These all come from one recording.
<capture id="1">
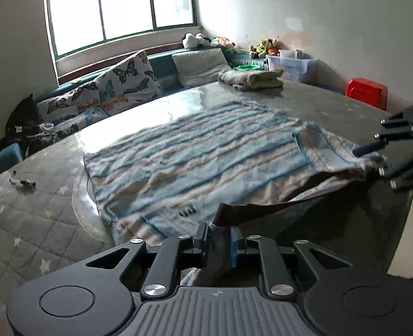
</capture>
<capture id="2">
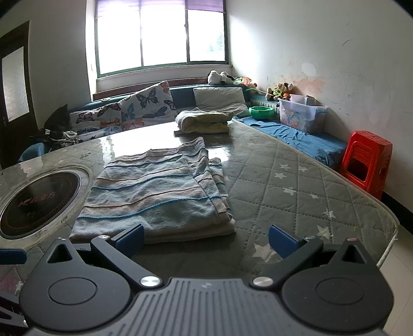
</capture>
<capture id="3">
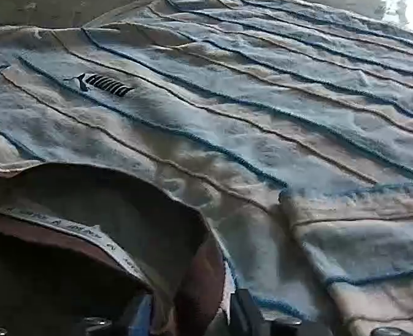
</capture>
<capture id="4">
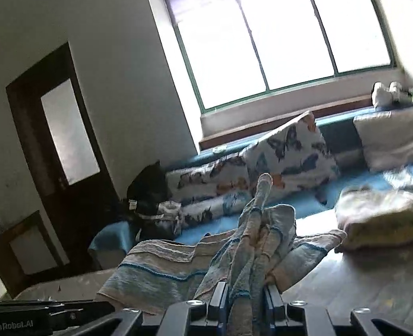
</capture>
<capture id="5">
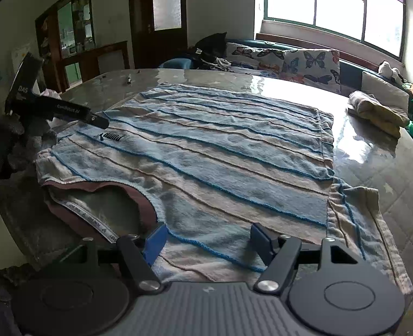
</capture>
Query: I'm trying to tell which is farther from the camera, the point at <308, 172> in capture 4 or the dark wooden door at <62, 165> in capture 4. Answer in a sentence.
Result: The dark wooden door at <62, 165> in capture 4 is farther.
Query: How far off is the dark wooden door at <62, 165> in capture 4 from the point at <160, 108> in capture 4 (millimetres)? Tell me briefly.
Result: 1338 mm or so.
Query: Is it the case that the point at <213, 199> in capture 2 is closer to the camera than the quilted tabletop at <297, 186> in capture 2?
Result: yes
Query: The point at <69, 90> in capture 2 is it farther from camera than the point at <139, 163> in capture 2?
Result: yes
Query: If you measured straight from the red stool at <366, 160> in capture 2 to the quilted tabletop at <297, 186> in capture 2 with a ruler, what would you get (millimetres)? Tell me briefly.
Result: roughly 1052 mm
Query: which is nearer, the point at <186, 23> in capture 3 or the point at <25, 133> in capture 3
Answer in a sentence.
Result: That would be the point at <25, 133> in capture 3.
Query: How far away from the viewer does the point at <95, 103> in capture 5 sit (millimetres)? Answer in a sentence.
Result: Its depth is about 454 mm.
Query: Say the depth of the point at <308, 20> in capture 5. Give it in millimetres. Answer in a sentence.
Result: The depth is 1857 mm.
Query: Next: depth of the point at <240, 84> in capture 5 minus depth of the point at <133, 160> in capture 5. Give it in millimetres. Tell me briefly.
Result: Roughly 259 mm.
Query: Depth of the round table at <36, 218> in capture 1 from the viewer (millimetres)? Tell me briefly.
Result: 275 mm from the camera.
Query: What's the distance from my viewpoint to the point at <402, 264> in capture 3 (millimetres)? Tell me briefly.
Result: Estimated at 200 mm.
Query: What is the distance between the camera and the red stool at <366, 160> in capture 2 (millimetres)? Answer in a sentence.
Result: Its depth is about 886 mm.
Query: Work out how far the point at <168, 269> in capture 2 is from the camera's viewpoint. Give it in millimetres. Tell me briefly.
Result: About 173 mm from the camera.
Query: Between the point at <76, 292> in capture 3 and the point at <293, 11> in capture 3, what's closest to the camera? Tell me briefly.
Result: The point at <76, 292> in capture 3.
